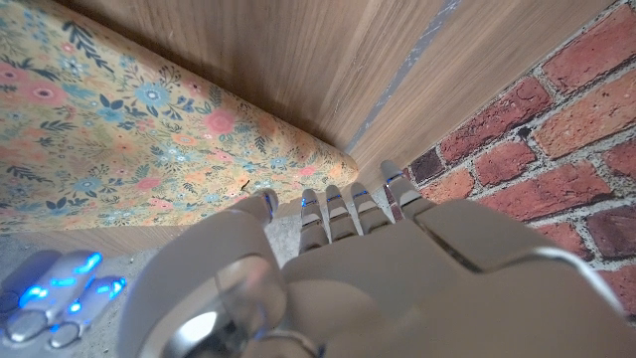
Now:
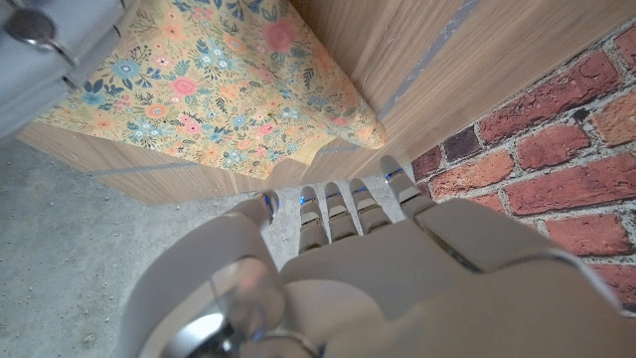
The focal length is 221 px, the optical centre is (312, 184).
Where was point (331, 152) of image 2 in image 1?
hidden
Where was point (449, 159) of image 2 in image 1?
[417, 180]
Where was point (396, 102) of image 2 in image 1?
[366, 128]
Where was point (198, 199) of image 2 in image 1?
[155, 246]
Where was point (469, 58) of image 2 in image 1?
[430, 84]
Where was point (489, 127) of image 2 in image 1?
[449, 148]
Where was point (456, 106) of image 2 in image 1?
[420, 130]
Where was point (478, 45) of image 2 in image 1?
[437, 72]
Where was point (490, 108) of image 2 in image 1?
[448, 131]
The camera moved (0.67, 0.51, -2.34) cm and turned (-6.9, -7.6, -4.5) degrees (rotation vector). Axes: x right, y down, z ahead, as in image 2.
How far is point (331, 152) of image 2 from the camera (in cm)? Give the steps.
Match in image 1: hidden, so can't triangulate
Estimated depth ≈ 47.8 cm
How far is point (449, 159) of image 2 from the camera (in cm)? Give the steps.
Match in image 1: (417, 180)
Lens distortion: small
With the camera's turn undone = (417, 180) rotated by (6.9, 7.6, 4.5) degrees = (458, 162)
Parallax in x = 458 − 449 = 9 px, too small to triangulate
Estimated depth ≈ 55.2 cm
